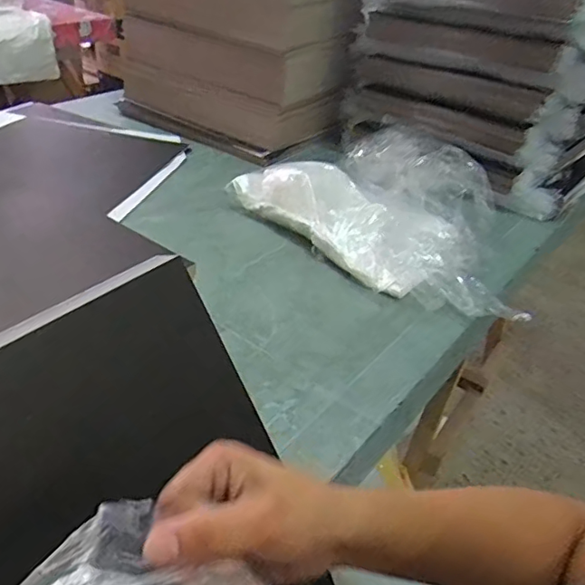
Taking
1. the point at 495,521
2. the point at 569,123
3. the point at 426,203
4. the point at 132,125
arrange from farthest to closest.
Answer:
the point at 132,125, the point at 569,123, the point at 426,203, the point at 495,521

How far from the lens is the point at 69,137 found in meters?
1.222

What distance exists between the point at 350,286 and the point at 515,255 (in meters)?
0.450

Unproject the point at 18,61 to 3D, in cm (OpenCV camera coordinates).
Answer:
(-107.3, -90.6, 212.4)

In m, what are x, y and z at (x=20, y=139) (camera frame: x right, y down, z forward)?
(-0.589, -0.332, 1.175)

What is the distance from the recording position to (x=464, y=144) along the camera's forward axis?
1.118m

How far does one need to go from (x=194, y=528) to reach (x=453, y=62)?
1026 millimetres

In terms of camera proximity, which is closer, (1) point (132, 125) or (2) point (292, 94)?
(2) point (292, 94)

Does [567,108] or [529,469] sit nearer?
[567,108]

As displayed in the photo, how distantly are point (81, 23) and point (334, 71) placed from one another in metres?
1.624

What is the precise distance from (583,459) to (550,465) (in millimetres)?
152

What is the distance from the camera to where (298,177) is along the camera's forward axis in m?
0.947

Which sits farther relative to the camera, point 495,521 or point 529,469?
point 529,469

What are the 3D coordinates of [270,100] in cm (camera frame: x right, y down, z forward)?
(-4.9, -42.7, 120.3)

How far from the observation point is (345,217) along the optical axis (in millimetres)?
892

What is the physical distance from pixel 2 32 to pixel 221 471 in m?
2.348

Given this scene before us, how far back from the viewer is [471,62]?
39.68 inches

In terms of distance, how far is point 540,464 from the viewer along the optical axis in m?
1.844

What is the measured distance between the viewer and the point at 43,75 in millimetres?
2231

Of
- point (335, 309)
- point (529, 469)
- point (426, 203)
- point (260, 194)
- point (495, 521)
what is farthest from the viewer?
point (529, 469)

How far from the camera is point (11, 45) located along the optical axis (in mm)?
2092

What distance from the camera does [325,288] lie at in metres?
0.836

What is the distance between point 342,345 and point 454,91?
0.636m
